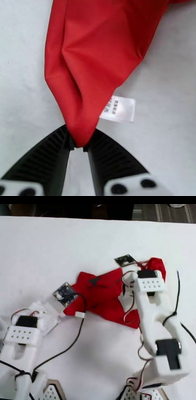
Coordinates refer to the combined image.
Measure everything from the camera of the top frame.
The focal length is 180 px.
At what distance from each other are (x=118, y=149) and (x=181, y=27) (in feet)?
0.346

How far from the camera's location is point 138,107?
15.4 centimetres

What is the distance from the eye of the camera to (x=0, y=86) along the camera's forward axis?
188mm

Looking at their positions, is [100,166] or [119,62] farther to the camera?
[119,62]

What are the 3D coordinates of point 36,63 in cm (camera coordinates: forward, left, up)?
(17.6, 6.0, 3.3)

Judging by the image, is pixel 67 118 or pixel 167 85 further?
pixel 167 85

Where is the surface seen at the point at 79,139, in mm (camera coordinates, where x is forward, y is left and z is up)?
(118, 12, -27)

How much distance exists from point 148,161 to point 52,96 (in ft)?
0.336

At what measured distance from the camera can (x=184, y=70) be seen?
0.473 ft

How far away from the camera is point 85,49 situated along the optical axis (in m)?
0.133

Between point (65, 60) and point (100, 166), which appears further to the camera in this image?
point (65, 60)

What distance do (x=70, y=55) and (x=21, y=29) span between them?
3.20 inches

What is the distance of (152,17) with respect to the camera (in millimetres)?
130

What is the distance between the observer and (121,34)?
0.134m

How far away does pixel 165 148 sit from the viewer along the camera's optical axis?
0.493 ft

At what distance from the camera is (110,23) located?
0.134 metres

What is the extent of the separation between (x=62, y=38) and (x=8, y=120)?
0.343 ft

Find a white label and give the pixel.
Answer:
(118, 110)
